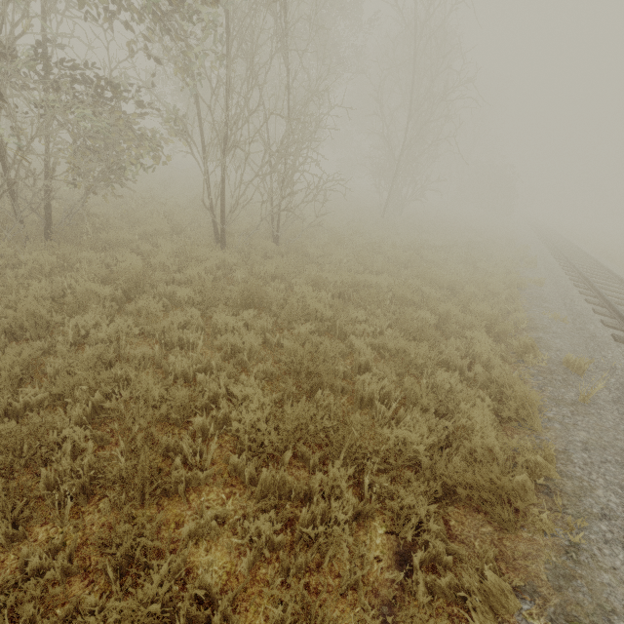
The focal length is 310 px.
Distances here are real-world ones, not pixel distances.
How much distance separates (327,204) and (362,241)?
36.0 feet

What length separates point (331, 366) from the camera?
4957 mm

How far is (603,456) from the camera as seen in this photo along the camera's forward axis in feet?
12.0

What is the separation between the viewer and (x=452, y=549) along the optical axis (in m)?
2.80

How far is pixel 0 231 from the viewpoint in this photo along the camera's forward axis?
6.72m

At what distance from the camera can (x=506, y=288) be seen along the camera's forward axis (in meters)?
9.99

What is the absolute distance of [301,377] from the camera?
4383 mm

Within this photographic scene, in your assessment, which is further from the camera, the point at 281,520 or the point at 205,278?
the point at 205,278

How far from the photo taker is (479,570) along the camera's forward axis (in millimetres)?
2586

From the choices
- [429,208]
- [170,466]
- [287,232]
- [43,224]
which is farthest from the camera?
[429,208]

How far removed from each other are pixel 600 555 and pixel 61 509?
14.7ft

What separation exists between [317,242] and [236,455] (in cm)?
909

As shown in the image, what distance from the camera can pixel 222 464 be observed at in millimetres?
3332

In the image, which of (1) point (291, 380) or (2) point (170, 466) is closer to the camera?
(2) point (170, 466)

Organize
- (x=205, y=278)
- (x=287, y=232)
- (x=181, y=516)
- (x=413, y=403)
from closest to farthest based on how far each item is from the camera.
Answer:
(x=181, y=516)
(x=413, y=403)
(x=205, y=278)
(x=287, y=232)

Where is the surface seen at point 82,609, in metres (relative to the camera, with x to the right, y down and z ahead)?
(-1.56, 2.02, 2.12)

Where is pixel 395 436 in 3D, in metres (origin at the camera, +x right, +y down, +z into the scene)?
(0.93, 1.38, 3.47)

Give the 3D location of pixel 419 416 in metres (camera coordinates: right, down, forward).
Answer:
(1.37, 1.33, 3.96)

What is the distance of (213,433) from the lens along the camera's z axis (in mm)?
3572

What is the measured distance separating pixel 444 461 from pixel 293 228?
939cm

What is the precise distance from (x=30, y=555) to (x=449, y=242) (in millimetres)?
16101

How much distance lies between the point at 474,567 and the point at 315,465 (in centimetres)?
161

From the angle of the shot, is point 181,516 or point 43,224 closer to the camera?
point 181,516
